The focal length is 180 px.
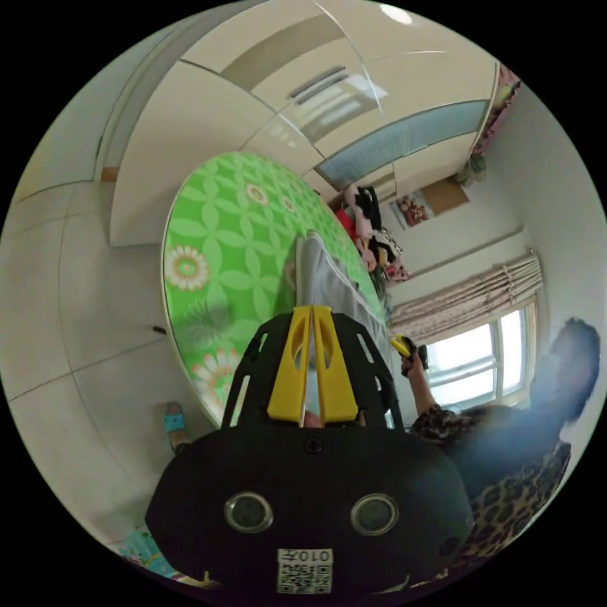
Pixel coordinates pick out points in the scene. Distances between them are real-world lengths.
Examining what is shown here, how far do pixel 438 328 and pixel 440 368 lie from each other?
3.593ft

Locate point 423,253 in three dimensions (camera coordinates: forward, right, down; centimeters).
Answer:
(211.9, 164.2, -79.4)

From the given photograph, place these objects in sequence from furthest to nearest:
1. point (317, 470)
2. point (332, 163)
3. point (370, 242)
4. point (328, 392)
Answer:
point (370, 242) > point (332, 163) > point (328, 392) > point (317, 470)

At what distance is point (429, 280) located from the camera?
210.3 centimetres

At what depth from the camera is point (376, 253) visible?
6.555ft

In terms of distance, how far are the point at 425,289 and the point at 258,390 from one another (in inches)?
105.64

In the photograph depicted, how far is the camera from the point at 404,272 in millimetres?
2291

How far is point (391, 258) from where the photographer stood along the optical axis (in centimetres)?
203.5

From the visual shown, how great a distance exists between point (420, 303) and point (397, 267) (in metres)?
0.59

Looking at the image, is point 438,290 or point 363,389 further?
point 438,290

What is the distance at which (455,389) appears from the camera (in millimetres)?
2382

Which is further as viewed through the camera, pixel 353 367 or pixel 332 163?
pixel 332 163

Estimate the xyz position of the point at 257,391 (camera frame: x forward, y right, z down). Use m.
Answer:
(0.069, -0.021, 0.034)

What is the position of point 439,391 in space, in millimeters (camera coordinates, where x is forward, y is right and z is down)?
(2556, 2449, 1487)

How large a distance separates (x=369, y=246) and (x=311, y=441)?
2.24 meters

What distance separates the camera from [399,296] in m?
2.36

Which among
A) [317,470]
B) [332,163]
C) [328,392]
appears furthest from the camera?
[332,163]

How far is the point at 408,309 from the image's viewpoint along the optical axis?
218.5cm

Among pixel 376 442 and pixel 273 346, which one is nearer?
pixel 376 442

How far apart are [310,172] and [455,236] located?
219.3 centimetres

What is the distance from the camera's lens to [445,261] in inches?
77.60

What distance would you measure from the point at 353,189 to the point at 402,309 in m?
1.68

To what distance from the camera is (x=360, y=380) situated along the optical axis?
73 mm
